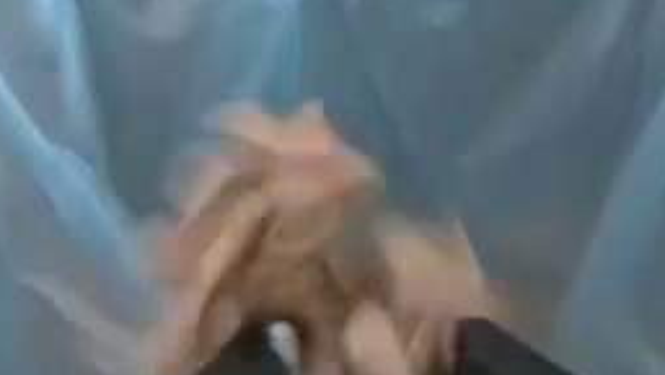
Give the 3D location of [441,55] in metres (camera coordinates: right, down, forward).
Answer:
(0.024, -0.029, 0.187)

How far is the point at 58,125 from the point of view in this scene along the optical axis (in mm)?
181

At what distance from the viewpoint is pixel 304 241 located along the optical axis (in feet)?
0.363

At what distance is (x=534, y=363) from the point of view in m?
0.090

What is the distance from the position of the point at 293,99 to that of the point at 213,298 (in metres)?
0.093

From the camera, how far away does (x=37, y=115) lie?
180mm

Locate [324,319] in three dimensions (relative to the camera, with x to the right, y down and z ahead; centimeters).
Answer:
(-0.1, 1.7, 10.7)

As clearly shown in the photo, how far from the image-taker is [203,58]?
186mm

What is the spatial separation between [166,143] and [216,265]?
0.298 feet

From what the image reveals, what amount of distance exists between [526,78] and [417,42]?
0.99 inches

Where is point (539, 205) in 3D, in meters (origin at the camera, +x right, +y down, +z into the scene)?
(0.048, 0.004, 0.195)

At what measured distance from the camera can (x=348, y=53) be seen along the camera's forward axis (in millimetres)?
190

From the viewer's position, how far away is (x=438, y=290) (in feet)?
0.387

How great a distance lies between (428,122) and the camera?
0.195 meters

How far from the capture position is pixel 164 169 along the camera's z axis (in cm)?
19.6

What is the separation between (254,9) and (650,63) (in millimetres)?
83
